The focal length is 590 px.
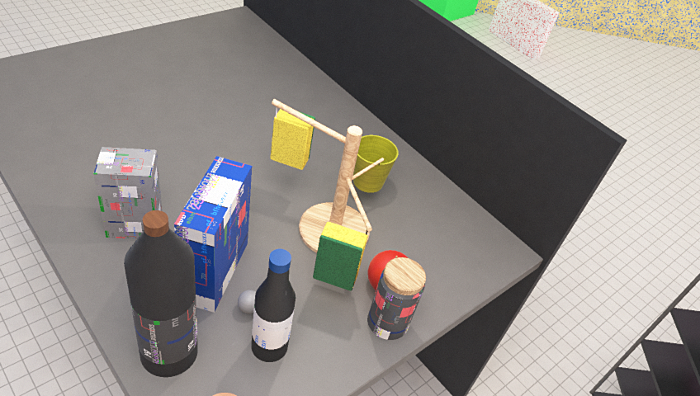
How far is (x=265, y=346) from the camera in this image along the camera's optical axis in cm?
92.1

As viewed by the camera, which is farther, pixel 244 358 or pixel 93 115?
pixel 93 115

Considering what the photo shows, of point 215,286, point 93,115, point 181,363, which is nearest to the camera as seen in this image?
point 181,363

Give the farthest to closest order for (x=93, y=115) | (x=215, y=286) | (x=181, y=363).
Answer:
(x=93, y=115)
(x=215, y=286)
(x=181, y=363)

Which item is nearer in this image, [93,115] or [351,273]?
[351,273]

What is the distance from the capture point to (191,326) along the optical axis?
85.9cm

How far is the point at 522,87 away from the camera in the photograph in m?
1.10

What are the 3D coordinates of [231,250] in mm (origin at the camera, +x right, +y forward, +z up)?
(-200, 999, -88)

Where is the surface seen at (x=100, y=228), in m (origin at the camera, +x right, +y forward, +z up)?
(-0.459, 1.087, -0.057)

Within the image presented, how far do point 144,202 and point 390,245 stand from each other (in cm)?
47.0

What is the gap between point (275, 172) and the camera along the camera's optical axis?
1.27 m

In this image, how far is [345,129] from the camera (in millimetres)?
1410

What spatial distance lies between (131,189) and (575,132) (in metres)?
0.78

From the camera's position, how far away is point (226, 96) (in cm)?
142.9

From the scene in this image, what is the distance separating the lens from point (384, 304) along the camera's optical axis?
955mm

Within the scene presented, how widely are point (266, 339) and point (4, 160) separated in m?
0.68

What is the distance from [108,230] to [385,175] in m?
0.53

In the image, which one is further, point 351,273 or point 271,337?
point 351,273

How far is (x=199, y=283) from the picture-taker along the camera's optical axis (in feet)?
3.12

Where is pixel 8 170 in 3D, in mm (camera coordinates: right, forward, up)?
(-664, 1152, 54)

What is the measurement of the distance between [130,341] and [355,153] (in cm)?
47.6

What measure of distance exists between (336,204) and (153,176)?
0.33 meters

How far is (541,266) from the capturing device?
4.020ft
